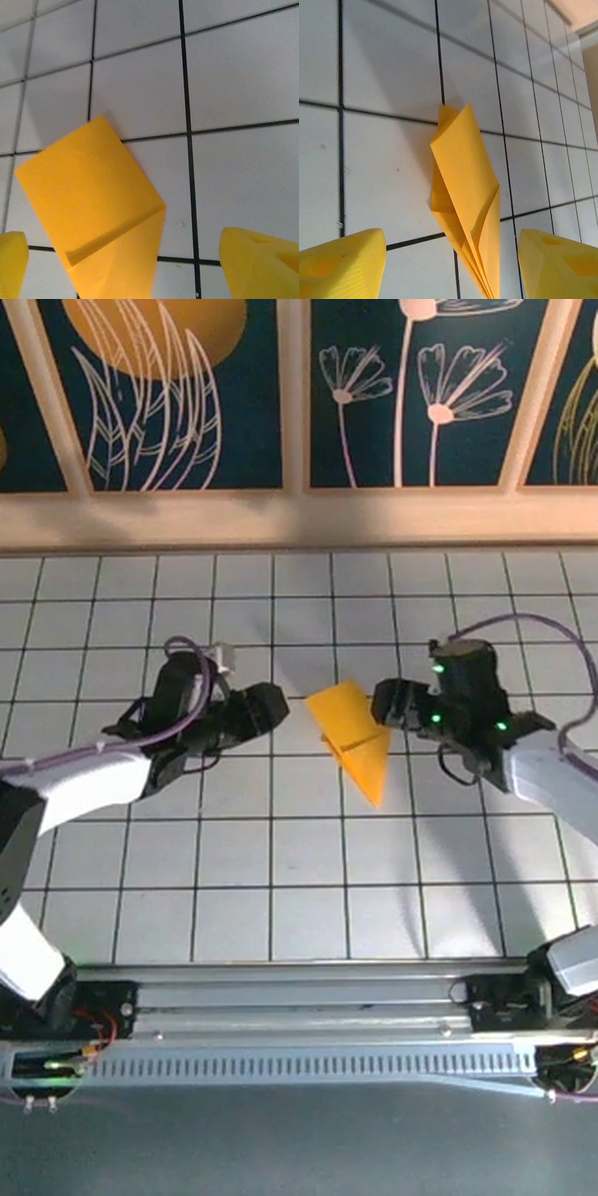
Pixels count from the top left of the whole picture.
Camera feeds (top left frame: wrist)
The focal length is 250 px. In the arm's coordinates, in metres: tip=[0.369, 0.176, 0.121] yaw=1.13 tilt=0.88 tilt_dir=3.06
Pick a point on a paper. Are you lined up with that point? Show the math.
Paper: at (95, 203)
Spot straight below the gripper: (177, 239)
Gap right in the picture ≈ -0.064 m
Gap up in the picture ≈ 0.031 m
Picture right, in the arm's axes = (cos(yaw), sin(yaw)) = (cos(1.13), sin(1.13)) = (0.427, 0.904)
Picture up, in the arm's axes = (-sin(yaw), cos(yaw)) = (-0.904, 0.427)
Move = gap right × picture right + gap up × picture up = -0.064 × (0.427, 0.904) + 0.031 × (-0.904, 0.427) = (-0.055, -0.045) m
Goal = tip + move = (0.369, 0.176) + (-0.055, -0.045) = (0.314, 0.131) m
Length of the move = √((-0.055)² + (-0.045)²) = 0.071 m
Lined up (within 0.02 m)? 0.071 ≥ 0.02, so no
